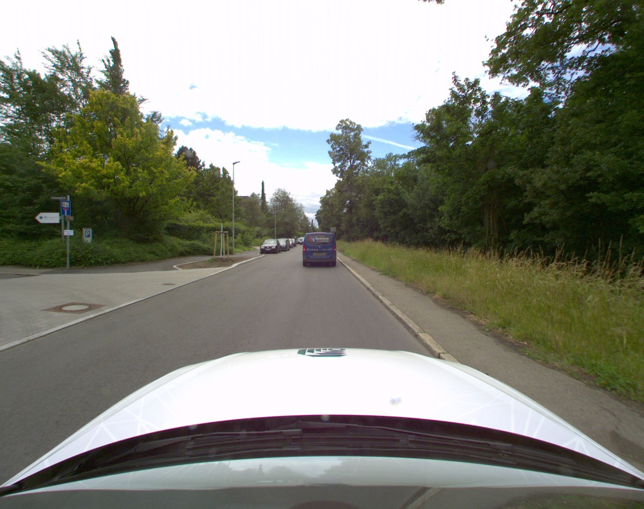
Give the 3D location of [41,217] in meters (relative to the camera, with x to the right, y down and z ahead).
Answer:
(-12.51, -1.64, 12.69)

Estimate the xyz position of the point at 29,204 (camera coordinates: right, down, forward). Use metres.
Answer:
(-14.05, -2.39, 13.67)

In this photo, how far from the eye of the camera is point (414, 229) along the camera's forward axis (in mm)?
29584

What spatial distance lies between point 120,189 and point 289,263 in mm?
9560

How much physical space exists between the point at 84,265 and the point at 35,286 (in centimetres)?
522

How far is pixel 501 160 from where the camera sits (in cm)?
1455

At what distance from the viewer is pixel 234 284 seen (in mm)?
9933

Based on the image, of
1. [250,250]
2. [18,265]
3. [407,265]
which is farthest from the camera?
[250,250]

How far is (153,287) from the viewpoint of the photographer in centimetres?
898

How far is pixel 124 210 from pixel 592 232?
70.7 ft

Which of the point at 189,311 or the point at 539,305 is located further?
the point at 189,311

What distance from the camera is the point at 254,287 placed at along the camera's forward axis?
9210 mm

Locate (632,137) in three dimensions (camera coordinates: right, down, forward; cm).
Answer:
(816, -304, 765)

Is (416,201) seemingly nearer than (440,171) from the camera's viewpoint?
No

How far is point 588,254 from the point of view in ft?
35.3

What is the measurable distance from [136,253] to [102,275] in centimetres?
534

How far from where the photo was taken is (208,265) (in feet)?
50.6

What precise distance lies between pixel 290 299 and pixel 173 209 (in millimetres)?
16633

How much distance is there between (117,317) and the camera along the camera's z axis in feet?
19.1

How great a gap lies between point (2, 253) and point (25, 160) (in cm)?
449

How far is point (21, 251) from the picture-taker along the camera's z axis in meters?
12.3

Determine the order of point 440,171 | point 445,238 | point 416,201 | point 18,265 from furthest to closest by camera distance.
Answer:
point 416,201
point 445,238
point 440,171
point 18,265

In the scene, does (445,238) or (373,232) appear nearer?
(445,238)
